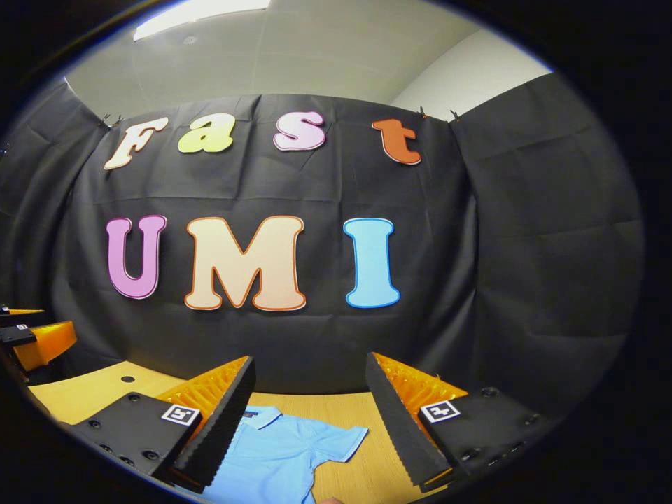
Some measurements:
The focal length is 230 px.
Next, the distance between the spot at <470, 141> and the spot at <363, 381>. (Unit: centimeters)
138.8 cm
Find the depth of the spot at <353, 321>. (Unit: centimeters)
61.8 cm
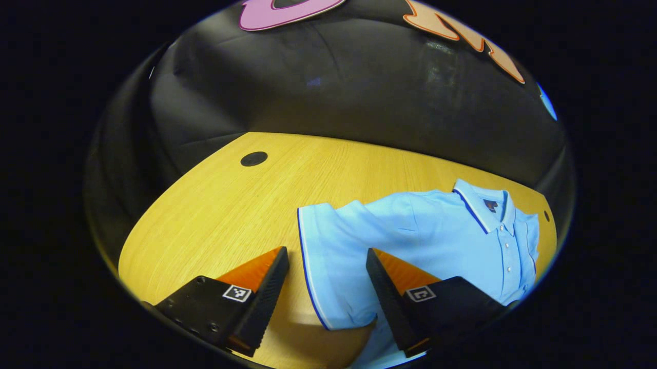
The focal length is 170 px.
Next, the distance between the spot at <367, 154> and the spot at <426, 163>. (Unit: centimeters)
11.1 cm
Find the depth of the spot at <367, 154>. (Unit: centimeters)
26.8 cm
